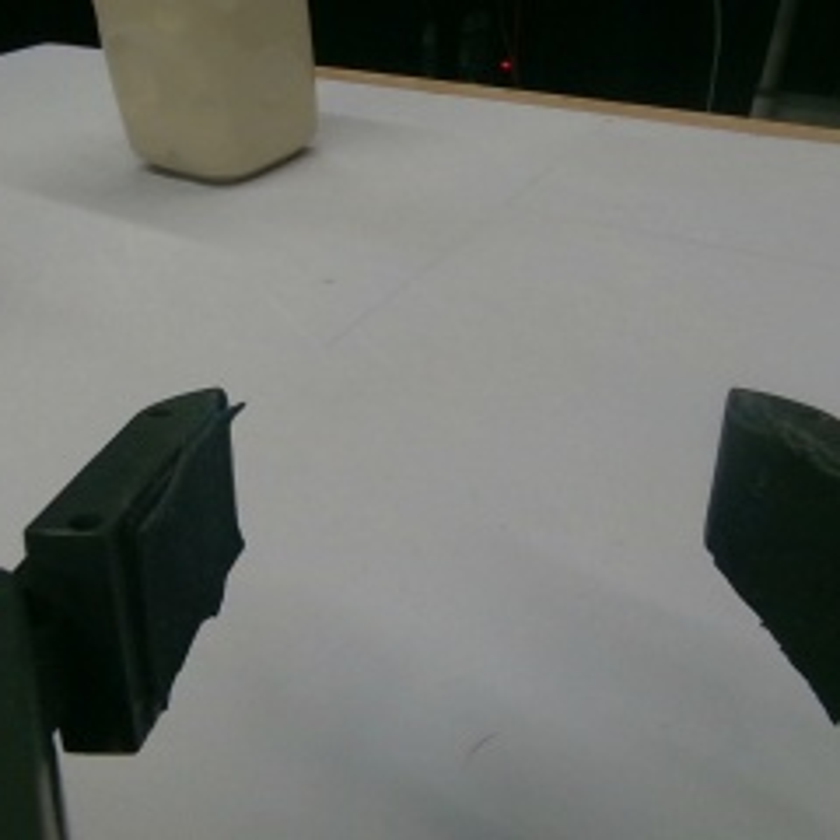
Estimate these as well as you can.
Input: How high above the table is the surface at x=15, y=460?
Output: 0.0 inches
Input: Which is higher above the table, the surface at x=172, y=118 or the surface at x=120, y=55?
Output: the surface at x=120, y=55
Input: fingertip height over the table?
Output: 2.4 inches
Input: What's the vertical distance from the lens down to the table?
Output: 5.4 inches
